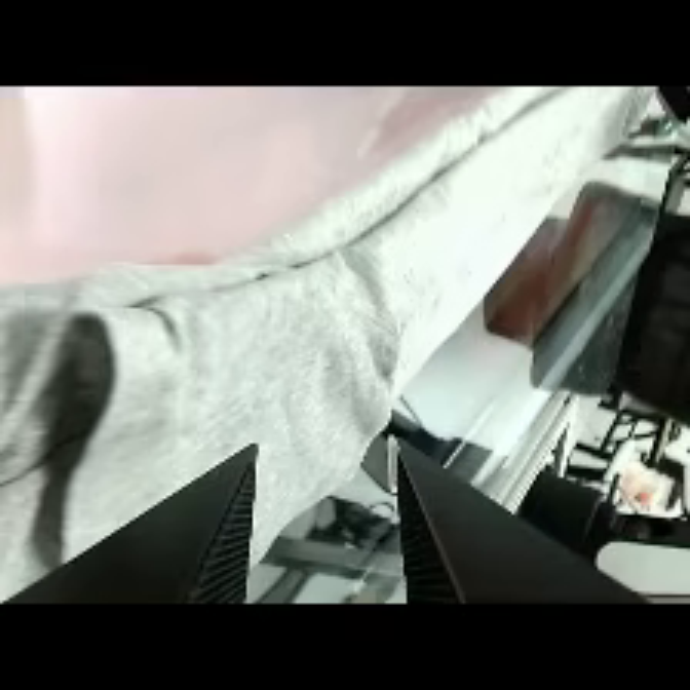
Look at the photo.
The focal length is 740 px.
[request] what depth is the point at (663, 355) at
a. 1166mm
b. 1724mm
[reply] b
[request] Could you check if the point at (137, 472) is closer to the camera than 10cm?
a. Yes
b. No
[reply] b
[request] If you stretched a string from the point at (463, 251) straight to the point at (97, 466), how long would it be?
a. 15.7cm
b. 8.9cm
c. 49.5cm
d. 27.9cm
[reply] d
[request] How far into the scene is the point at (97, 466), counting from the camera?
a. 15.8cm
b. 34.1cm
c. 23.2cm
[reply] c
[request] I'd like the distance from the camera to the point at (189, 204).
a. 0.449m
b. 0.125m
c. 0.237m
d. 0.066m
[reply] c
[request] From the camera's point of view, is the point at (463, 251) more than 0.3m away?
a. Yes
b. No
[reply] a
